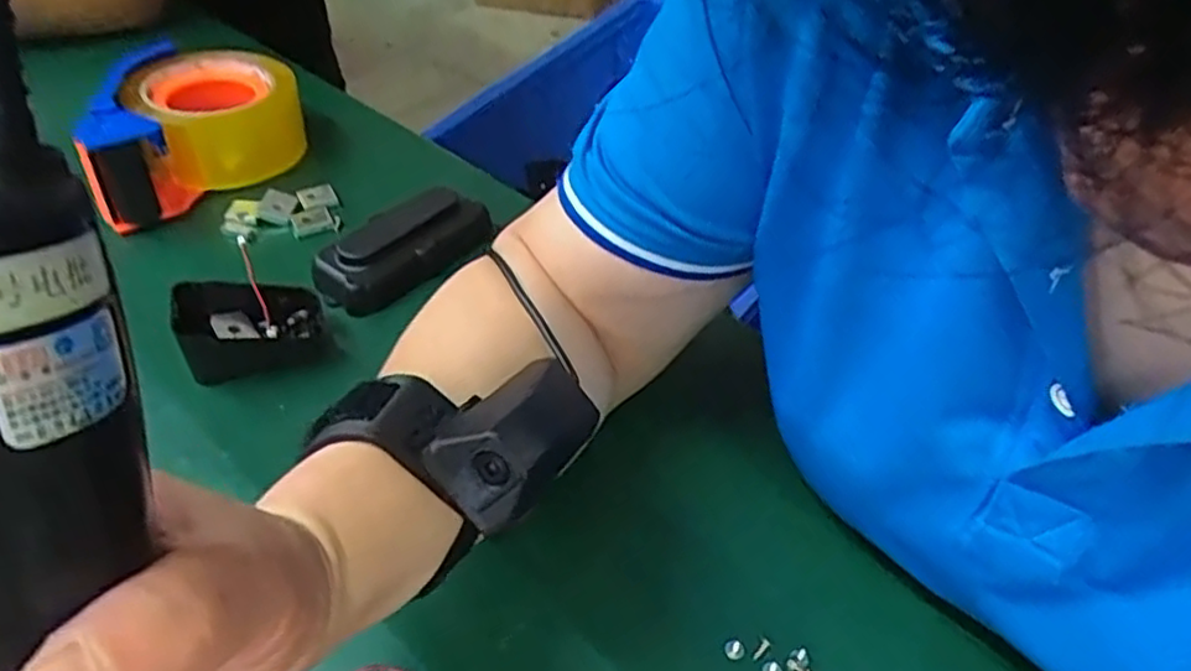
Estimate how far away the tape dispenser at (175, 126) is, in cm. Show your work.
Edge pixels: (80, 163), (296, 77)
Physical size ≈ 15.0 cm
Apparent size = √((296 − 80)² + (163 − 77)²) = 232 px
Focal length ≈ 810 px
Depth = focal length × physical size ÷ apparent size = 810 × 15.0 ÷ 232 = 52.4 cm
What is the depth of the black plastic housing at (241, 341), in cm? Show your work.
Edge pixels: (173, 334), (328, 334)
Physical size ≈ 8.0 cm
Apparent size = 328 − 173 = 155 px
Depth = focal length × physical size ÷ apparent size = 810 × 8.0 ÷ 155 = 41.8 cm
